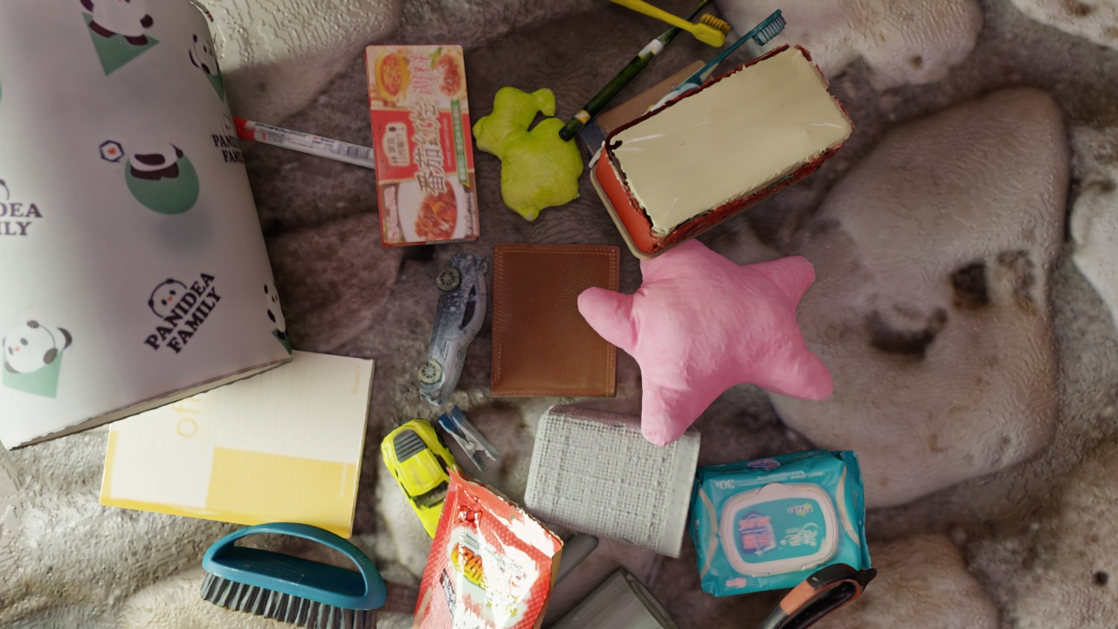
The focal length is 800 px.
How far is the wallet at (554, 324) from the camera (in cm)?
62.7
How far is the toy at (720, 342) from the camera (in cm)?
59.3
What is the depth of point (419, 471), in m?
0.61
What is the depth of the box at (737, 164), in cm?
56.3
